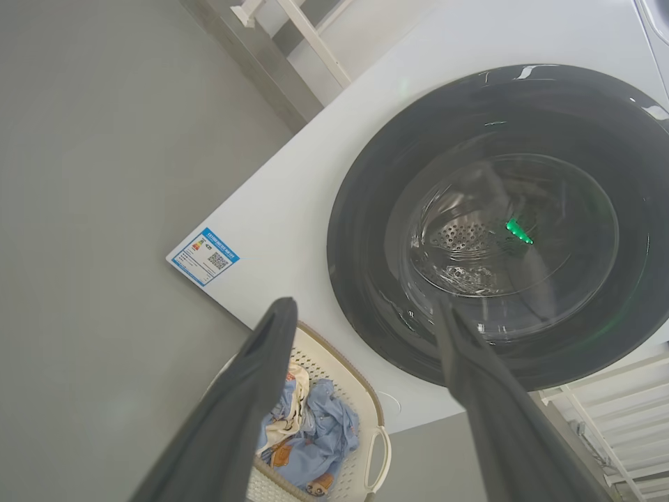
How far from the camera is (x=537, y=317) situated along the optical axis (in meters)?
0.499

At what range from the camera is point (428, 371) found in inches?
21.72

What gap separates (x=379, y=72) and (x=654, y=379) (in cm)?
210.7

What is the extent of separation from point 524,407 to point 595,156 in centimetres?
41.0

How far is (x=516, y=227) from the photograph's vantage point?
46.0 centimetres

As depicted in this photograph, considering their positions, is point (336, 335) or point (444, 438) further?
point (444, 438)

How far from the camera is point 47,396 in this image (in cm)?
41.4

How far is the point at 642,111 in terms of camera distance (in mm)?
299

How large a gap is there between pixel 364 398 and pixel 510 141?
49.1 centimetres

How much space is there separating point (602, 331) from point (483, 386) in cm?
51.6

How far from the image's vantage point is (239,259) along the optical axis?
556mm

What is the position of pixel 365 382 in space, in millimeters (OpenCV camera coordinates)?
(55, 236, 622)

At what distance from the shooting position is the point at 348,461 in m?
0.575

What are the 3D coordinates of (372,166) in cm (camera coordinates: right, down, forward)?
(4.3, -9.8, 39.7)

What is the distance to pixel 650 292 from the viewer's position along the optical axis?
0.399 metres

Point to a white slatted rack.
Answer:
(666, 412)

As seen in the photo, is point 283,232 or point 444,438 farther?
point 444,438
